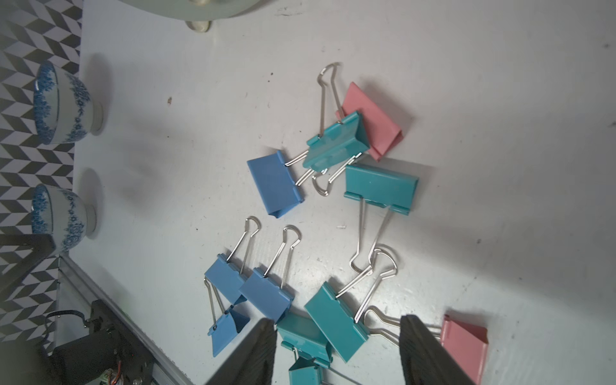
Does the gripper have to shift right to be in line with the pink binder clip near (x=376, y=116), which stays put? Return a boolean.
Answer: true
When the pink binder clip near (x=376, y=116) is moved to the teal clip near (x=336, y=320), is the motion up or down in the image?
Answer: down
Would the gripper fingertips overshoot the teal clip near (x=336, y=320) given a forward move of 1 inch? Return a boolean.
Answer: false
